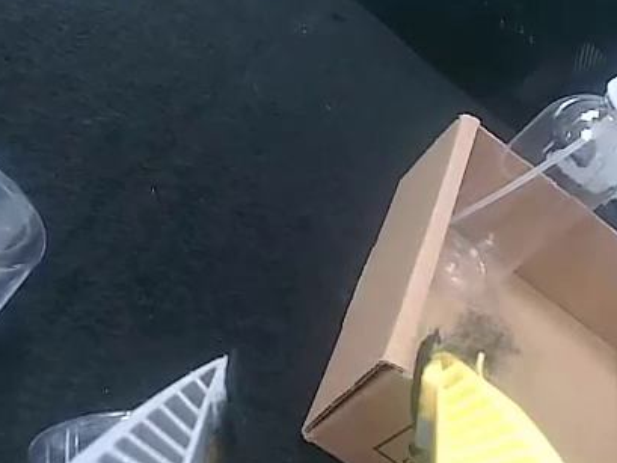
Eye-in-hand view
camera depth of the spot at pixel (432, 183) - 253 millimeters
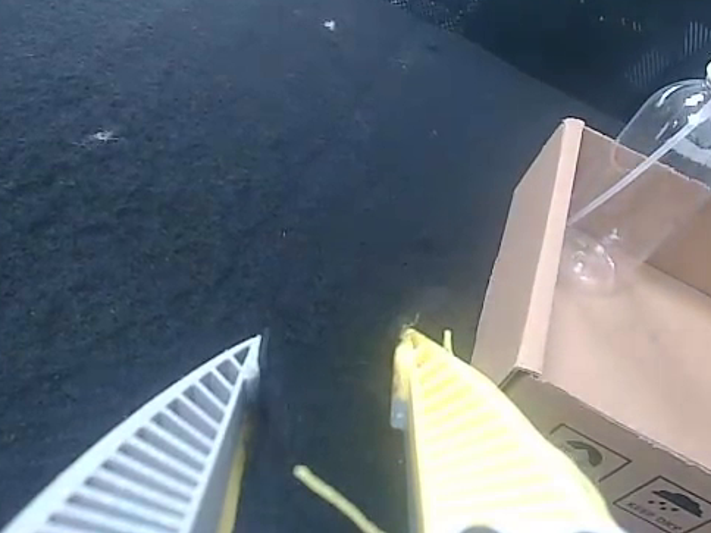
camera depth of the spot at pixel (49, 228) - 215 millimeters
